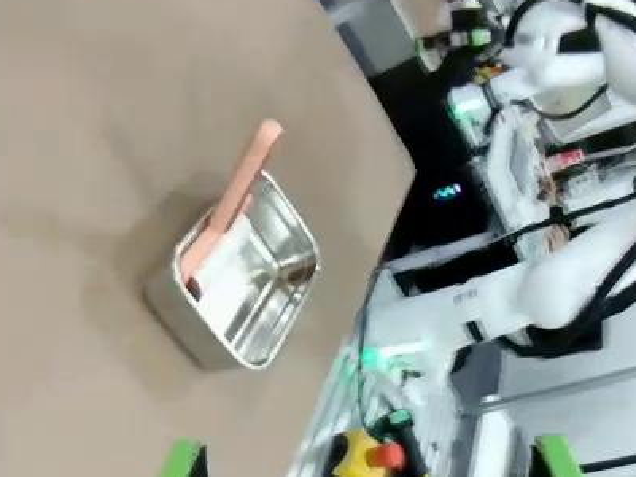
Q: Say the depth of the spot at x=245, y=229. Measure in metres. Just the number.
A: 0.595
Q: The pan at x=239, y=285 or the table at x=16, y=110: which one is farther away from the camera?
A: pan
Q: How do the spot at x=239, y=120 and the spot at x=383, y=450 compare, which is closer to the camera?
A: spot at x=239, y=120
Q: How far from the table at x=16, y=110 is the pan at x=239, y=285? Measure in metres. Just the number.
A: 0.270
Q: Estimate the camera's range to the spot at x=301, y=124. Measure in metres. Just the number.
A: 0.767
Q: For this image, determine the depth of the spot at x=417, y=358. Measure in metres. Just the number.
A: 0.992
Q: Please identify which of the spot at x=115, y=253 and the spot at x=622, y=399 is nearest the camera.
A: spot at x=115, y=253
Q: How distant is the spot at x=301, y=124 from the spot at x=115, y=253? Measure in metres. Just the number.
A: 0.378
